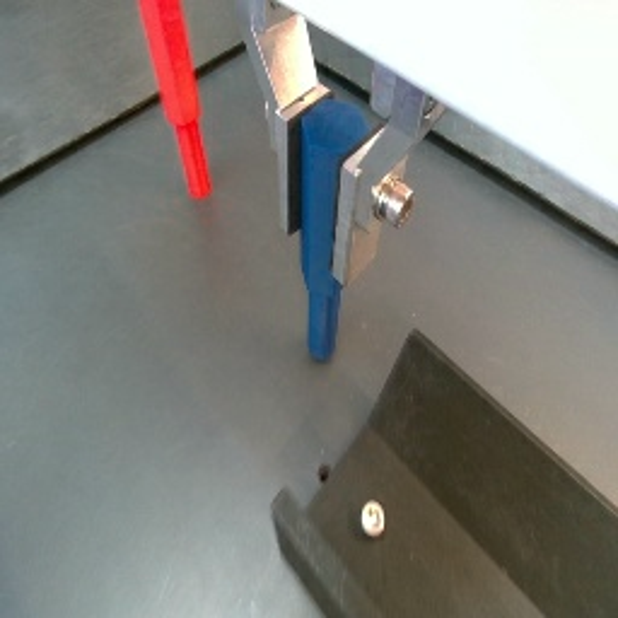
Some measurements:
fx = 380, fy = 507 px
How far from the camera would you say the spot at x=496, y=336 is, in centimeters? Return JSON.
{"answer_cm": 20.7}
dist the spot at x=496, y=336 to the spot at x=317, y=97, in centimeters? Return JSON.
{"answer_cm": 14.2}
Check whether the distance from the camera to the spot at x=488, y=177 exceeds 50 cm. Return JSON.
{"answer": false}
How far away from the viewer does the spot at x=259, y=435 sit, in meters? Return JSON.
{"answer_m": 0.183}
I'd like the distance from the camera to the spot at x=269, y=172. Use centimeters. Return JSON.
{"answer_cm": 27.7}
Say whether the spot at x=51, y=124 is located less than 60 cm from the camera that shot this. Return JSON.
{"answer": true}
